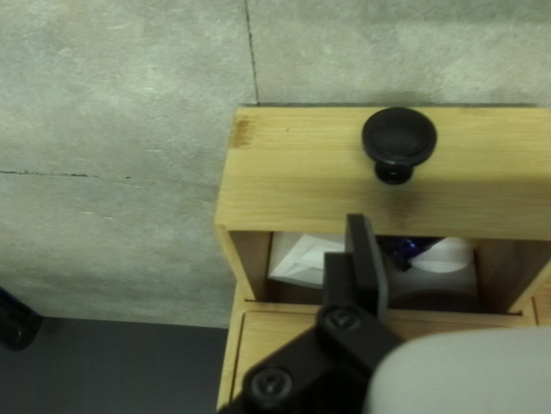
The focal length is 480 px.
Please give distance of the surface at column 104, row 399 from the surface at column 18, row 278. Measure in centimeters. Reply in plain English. Straight-line distance, the surface at column 104, row 399 to the surface at column 18, row 278: 18.2 centimeters.
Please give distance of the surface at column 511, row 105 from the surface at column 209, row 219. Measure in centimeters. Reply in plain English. Straight-line distance, the surface at column 511, row 105 to the surface at column 209, row 219: 22.0 centimeters.
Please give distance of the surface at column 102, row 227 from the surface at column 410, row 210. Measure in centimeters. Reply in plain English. Straight-line distance, the surface at column 102, row 227 to the surface at column 410, row 210: 27.3 centimeters.
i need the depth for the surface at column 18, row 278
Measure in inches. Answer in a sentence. The estimated depth of the surface at column 18, row 278 from the camera is 19.9 inches.
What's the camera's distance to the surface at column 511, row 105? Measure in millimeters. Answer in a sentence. The distance from the camera to the surface at column 511, row 105 is 234 millimeters.
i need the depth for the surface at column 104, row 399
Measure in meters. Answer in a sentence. Relative to the camera, the surface at column 104, row 399 sits at a depth of 0.578 meters.
